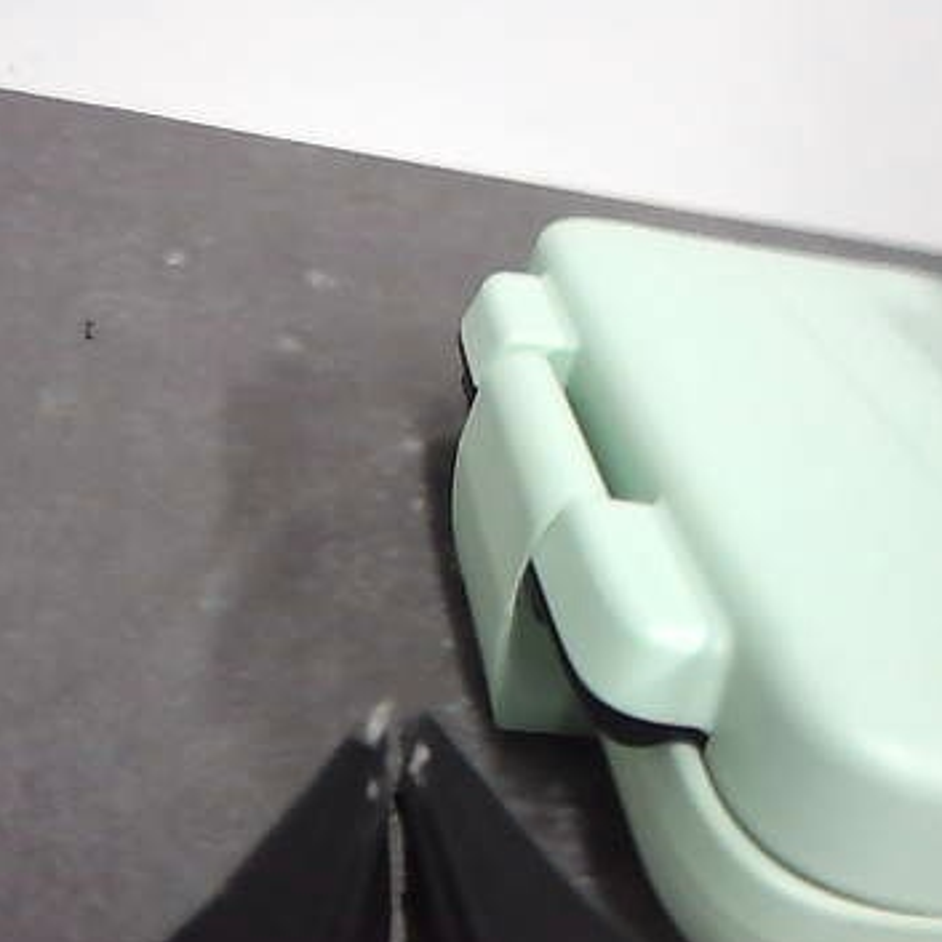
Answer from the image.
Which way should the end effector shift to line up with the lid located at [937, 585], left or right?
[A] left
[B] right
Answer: B
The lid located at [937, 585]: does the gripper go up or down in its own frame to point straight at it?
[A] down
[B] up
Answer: A
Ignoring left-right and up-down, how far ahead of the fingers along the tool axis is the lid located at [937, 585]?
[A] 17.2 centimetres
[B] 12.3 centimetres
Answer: B
